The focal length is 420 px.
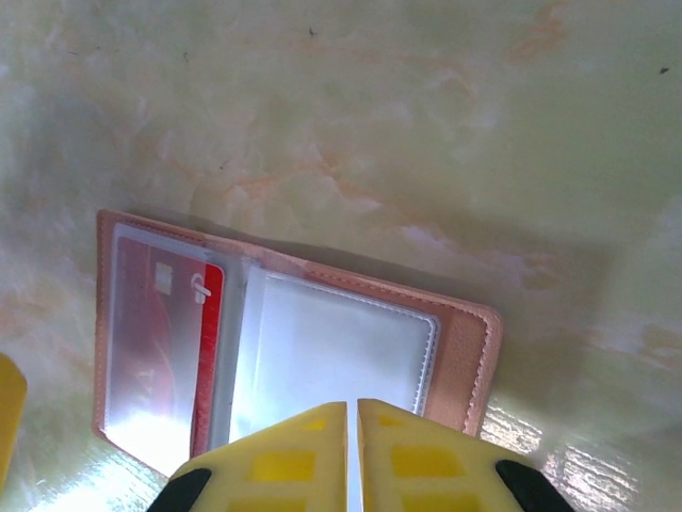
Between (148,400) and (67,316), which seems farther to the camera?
(67,316)

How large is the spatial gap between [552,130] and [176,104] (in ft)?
0.419

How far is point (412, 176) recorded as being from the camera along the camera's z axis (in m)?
0.116

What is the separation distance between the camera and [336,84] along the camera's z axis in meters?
0.124

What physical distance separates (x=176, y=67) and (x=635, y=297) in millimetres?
162

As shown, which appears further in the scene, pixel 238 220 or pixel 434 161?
pixel 238 220

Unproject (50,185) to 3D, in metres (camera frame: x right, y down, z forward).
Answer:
(-0.139, -0.034, 0.194)

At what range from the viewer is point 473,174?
109 millimetres

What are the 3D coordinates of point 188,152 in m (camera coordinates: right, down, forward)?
(-0.058, -0.039, 0.153)

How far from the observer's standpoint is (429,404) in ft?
0.396

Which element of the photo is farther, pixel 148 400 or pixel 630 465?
pixel 148 400

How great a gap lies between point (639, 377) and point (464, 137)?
0.236 ft

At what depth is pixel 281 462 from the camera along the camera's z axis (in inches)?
2.84

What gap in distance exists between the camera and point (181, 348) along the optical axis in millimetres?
152

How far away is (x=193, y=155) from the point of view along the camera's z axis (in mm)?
152

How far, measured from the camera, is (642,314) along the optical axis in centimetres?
9.5

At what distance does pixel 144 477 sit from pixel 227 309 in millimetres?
105
